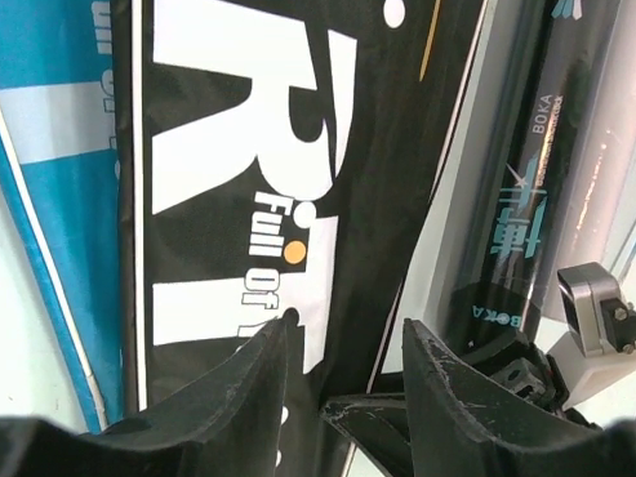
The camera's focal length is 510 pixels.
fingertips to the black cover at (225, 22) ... 5.6 inches
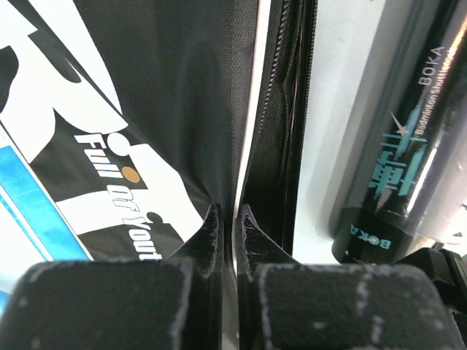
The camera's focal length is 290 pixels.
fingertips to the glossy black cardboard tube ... 6.7 inches
